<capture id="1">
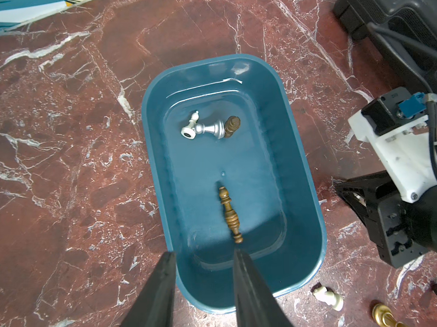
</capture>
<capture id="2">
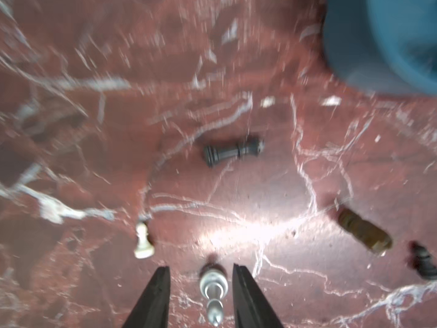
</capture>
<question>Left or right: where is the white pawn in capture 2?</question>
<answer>left</answer>
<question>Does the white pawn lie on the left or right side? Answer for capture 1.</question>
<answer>right</answer>
